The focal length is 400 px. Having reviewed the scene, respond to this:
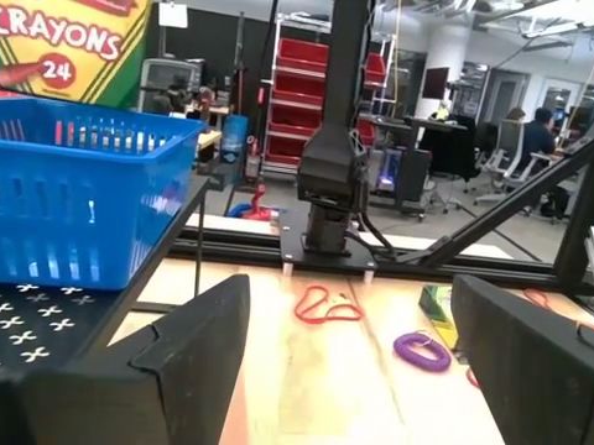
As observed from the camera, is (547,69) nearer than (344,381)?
No

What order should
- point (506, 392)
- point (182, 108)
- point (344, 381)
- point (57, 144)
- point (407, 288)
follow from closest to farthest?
point (506, 392)
point (57, 144)
point (344, 381)
point (407, 288)
point (182, 108)

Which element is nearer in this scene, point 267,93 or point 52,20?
point 52,20

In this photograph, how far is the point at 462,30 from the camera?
4.30 m

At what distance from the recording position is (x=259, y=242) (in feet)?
1.85

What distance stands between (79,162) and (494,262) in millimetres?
600

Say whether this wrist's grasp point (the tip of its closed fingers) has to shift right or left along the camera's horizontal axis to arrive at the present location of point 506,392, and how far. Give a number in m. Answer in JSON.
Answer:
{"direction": "right", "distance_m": 0.027}

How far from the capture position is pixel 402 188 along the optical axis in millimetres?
3757

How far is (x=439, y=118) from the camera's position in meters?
3.90

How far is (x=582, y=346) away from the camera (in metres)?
0.06

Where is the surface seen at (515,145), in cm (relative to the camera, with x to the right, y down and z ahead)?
(227.1, -80.4, 403.6)

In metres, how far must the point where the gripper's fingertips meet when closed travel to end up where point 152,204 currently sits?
0.10

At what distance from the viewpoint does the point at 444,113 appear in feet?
12.74

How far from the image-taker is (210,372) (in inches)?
3.10

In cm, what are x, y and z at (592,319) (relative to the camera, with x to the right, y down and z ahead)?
(38.6, 12.7, 49.9)

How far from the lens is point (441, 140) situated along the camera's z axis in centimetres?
389.0

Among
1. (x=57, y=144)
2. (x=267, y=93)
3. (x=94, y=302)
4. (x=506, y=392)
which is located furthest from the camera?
(x=267, y=93)

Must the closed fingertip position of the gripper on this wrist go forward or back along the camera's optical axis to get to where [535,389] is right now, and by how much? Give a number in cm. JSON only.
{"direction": "back", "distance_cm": 3.9}

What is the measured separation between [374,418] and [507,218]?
0.36 meters

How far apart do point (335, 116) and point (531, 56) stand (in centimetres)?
481.1

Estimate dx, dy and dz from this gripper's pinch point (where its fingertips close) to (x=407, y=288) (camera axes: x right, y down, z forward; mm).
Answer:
(129, 66, 407)

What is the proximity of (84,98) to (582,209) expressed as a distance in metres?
0.60

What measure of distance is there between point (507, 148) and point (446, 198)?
810 mm

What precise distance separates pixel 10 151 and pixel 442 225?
379.2cm

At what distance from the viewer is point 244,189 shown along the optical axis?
367.6 centimetres

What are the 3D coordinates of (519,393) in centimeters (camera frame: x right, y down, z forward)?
(4.3, 3.3, 7.5)

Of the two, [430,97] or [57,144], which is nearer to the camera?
[57,144]
